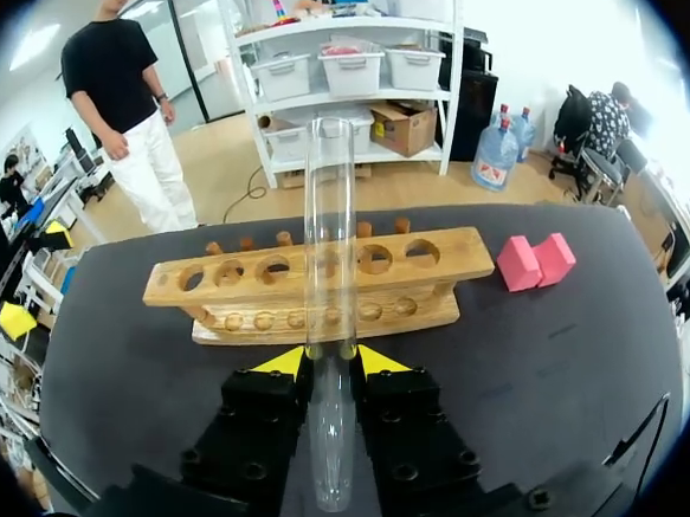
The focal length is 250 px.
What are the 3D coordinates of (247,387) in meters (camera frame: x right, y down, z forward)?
(-0.031, 0.041, 0.068)

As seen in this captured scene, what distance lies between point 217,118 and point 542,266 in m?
3.617

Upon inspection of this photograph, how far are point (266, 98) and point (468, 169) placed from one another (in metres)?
1.397

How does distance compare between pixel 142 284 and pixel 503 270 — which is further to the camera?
pixel 142 284

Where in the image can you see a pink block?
(534, 263)

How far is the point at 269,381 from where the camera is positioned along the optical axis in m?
0.074

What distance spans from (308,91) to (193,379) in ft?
4.395

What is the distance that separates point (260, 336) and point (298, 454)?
104 mm

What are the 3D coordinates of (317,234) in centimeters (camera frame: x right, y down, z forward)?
(-1.1, -1.0, 10.1)

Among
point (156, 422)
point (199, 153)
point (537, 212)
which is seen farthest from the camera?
point (199, 153)

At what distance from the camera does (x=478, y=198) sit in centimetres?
139.2

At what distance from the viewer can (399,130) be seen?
1.274 meters

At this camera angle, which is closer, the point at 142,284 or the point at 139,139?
the point at 142,284

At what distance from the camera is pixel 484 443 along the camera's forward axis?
136 millimetres

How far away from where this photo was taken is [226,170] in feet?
5.857

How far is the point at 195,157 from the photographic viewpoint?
2021mm

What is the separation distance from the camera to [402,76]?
99.8 centimetres

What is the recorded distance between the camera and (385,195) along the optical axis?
1.438 meters
